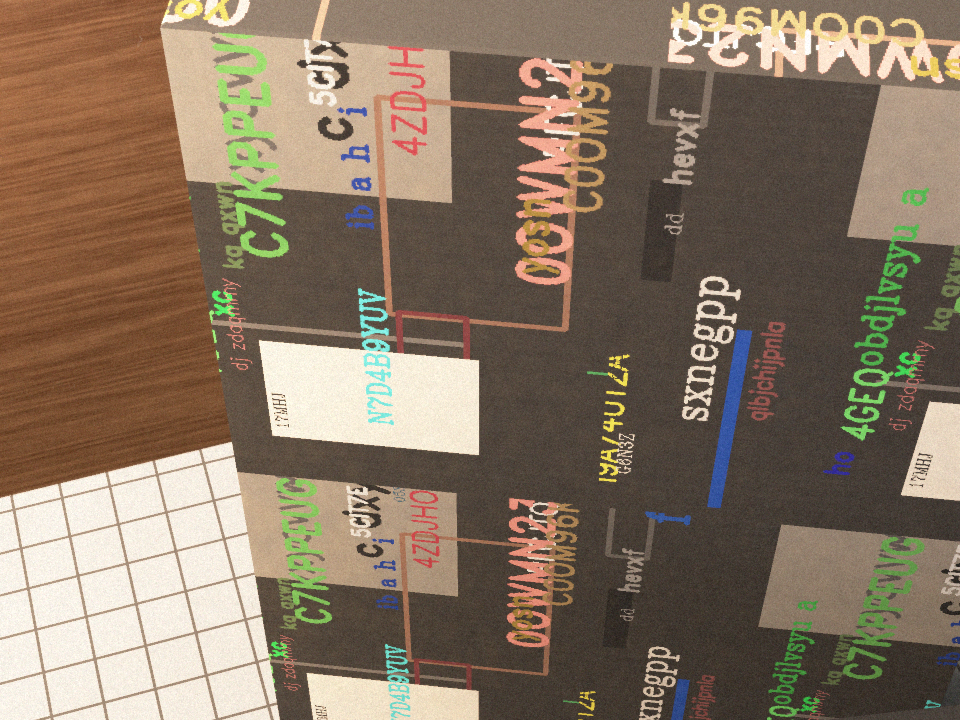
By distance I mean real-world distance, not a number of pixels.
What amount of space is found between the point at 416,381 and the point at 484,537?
6.7 cm

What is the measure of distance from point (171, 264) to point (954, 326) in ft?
1.52

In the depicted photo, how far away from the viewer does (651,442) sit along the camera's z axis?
1.493 feet

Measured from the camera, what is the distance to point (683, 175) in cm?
38.3

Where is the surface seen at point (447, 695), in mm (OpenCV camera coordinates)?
(-10, 103, 566)

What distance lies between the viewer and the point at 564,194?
0.39 meters

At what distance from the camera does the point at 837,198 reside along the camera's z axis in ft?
1.26

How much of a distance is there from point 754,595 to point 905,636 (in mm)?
45

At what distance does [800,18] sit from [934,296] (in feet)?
0.24

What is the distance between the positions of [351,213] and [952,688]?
0.32 metres

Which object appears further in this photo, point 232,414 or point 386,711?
point 386,711

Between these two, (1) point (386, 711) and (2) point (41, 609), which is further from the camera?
(2) point (41, 609)

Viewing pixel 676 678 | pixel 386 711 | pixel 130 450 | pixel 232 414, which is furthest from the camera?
pixel 130 450

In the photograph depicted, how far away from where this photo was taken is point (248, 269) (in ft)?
1.39

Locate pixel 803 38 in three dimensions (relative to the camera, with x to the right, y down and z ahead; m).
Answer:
(0.064, -0.064, 0.365)

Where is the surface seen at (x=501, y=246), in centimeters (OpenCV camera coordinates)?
(0.5, -2.5, 40.6)

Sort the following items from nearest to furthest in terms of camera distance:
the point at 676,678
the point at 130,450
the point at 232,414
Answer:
the point at 232,414, the point at 676,678, the point at 130,450

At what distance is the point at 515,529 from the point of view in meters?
0.49

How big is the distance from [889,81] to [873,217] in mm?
37

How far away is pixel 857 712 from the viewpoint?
1.788 ft

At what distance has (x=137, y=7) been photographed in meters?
0.69

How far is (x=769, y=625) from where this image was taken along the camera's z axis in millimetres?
514

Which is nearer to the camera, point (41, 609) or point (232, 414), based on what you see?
point (232, 414)
